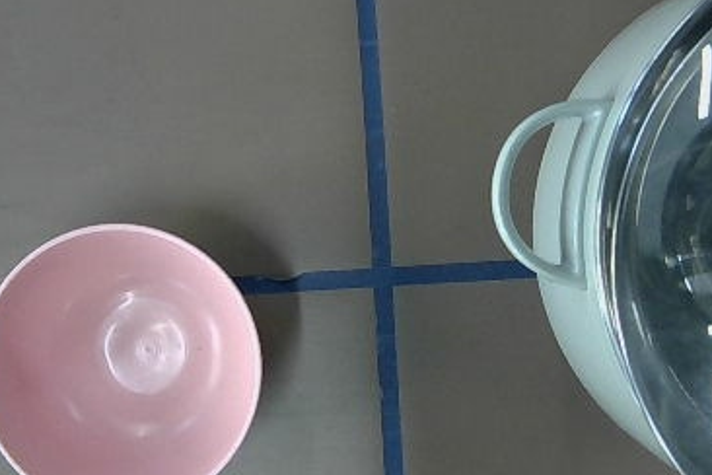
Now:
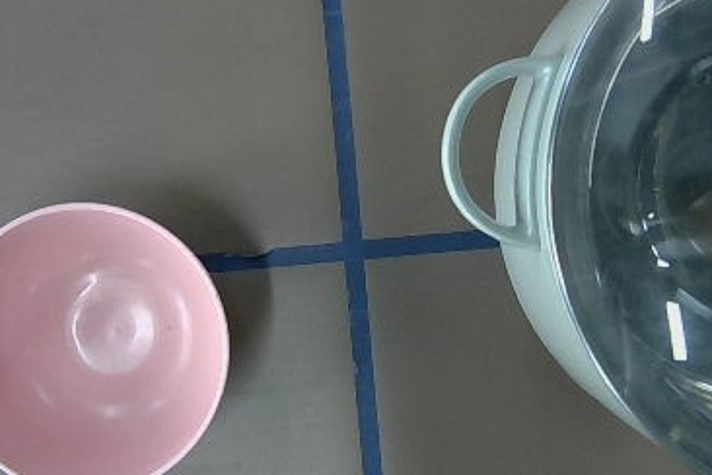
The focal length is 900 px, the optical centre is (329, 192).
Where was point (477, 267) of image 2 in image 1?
[508, 296]
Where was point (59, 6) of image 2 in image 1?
[100, 28]
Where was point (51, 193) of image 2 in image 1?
[86, 212]
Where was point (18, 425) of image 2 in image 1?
[49, 441]
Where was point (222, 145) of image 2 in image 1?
[257, 169]
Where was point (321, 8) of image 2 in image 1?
[358, 38]
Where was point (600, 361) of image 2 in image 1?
[636, 398]
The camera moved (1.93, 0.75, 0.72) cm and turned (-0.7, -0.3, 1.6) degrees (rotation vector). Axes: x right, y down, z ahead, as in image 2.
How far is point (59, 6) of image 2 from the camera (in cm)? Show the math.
Same point in image 1: (100, 28)
Lens distortion: small
With the camera's turn undone = (100, 28) rotated by (0.7, 0.3, -1.6) degrees = (100, 23)
Shift in x = 100 - 59 = 41 px
Pixels from centre = 100 - 329 = -229 px
Depth = (focal length * move right - pixels from centre * move ahead) / shift = (900 * 1.93 - (-229) * 0.72) / 41 = (1737 - (-164.88)) / 41 = 1901.88 / 41 = 46.4 cm
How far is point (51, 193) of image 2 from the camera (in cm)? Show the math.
Same point in image 1: (86, 212)
Lens distortion: small
With the camera's turn undone = (86, 212) rotated by (0.7, 0.3, -1.6) degrees = (92, 208)
Shift in x = 92 - 51 = 41 px
Pixels from centre = 92 - 329 = -237 px
Depth = (focal length * move right - pixels from centre * move ahead) / shift = (900 * 1.93 - (-237) * 0.72) / 41 = (1737 - (-170.64)) / 41 = 1907.64 / 41 = 46.5 cm
